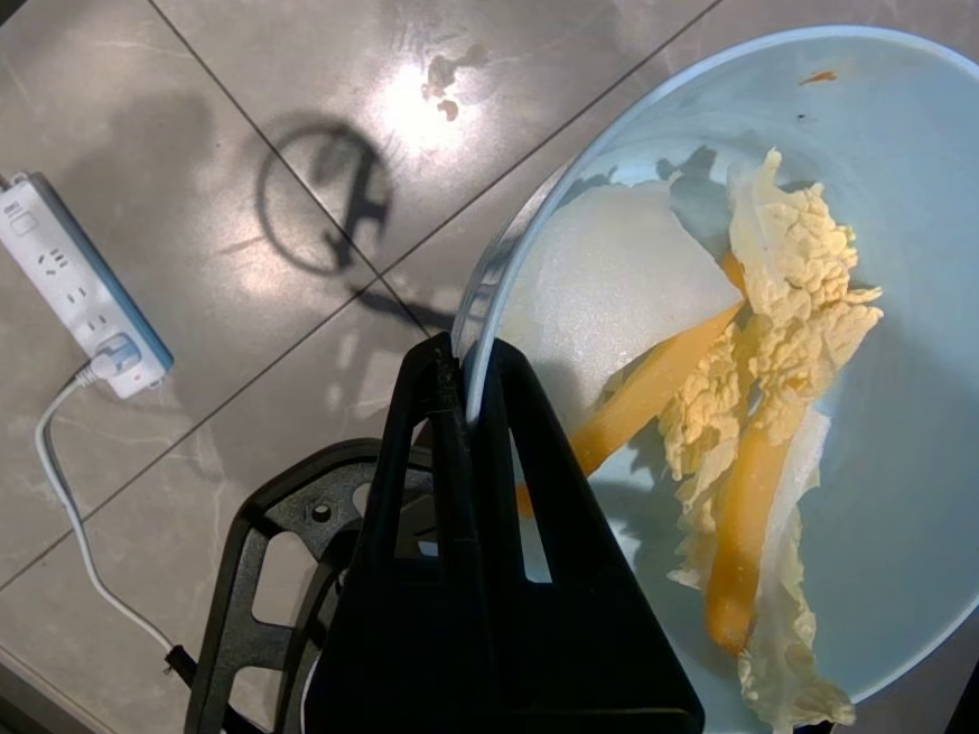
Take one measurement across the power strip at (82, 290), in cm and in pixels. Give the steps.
Real size ≈ 21.6 cm
Endpoints: (7, 189), (154, 385)
Size in pixels = sqrt((154 - 7)^2 + (385 - 189)^2) = 245 px
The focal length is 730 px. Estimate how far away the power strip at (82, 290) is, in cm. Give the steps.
Depth = focal length * real size / size in pixels = 730 * 21.6 / 245 = 64.4 cm
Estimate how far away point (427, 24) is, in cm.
65.7
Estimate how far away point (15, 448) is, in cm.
76.2
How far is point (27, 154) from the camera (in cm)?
66.4
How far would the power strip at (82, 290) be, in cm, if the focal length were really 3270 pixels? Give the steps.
Depth = focal length * real size / size in pixels = 3270 * 21.6 / 245 = 288.3 cm
